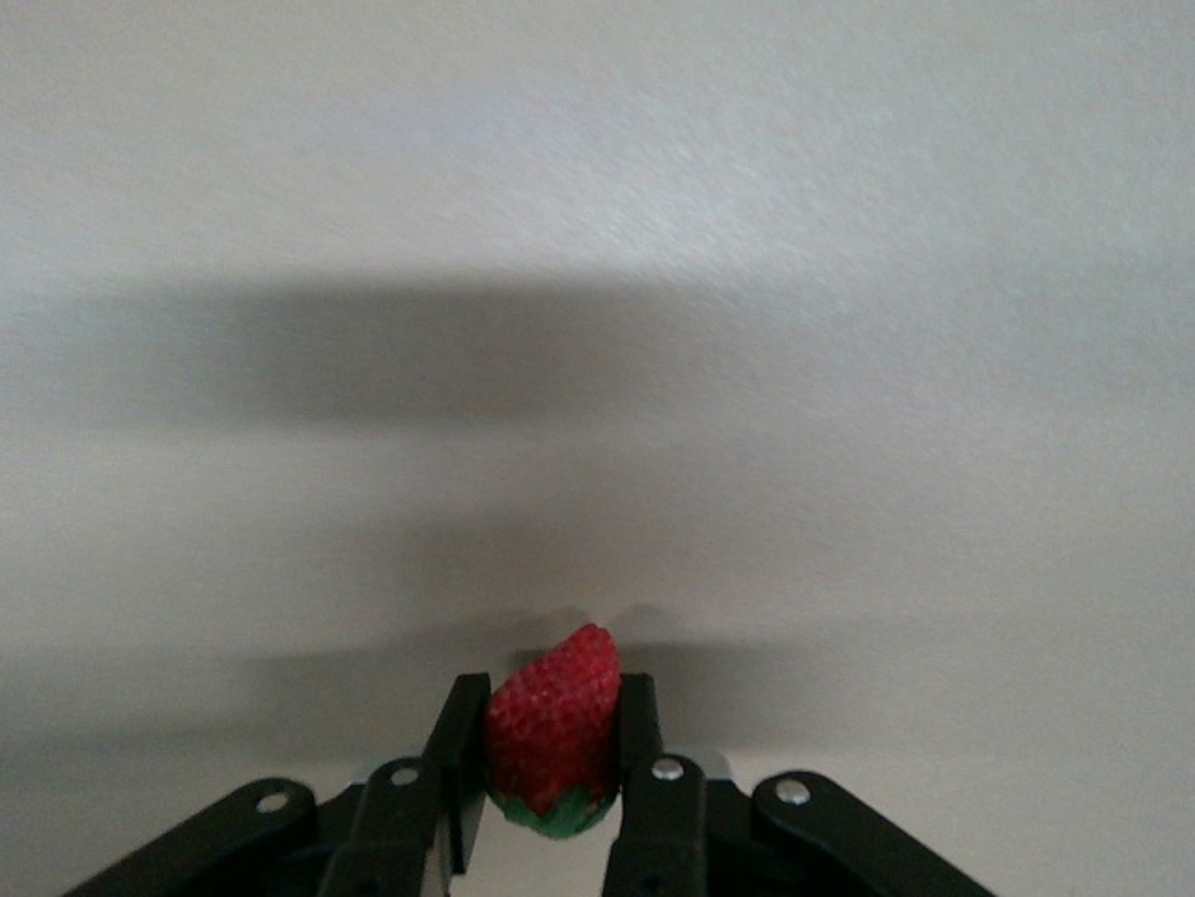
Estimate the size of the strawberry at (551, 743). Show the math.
Actual size ≈ 3.4 cm
Endpoints: (550, 836), (553, 649)
Size in the image = sqrt((553 - 550)^2 + (836 - 649)^2) = 187 px
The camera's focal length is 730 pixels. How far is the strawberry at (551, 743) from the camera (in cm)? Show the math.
Distance from the camera = focal length * actual size / size in the image = 730 * 3.4 / 187 = 13.3 cm
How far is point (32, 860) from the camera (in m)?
0.18
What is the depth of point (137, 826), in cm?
17.5
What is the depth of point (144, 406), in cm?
15.2
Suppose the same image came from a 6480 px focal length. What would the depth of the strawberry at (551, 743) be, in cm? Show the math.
Distance from the camera = focal length * actual size / size in the image = 6480 * 3.4 / 187 = 117.8 cm
